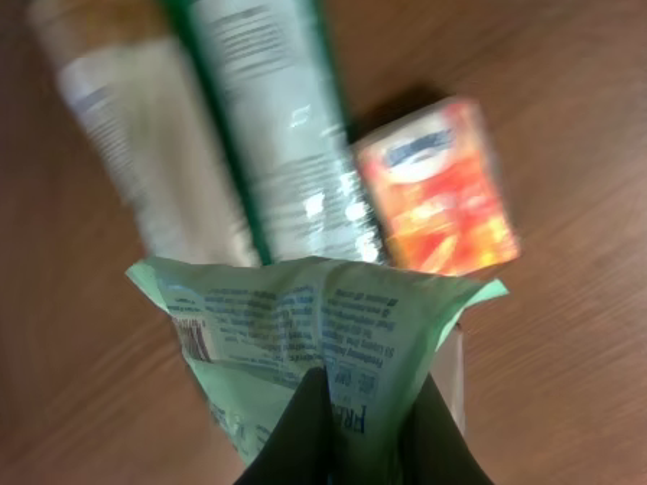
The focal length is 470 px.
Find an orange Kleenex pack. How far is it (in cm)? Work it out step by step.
Pixel: (423, 155)
Endpoints: (379, 209), (493, 175)
Size in the image = sqrt((493 - 379)**2 + (209 - 175)**2) = 119 px
Physical size ~ 5.3 cm
Depth = focal length * physical size / size in the image = 470 * 5.3 / 119 = 20.9 cm
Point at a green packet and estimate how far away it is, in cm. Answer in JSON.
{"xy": [353, 318], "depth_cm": 8.7}
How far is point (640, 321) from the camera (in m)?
0.23
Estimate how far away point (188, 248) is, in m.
0.21
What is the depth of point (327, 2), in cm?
21.6
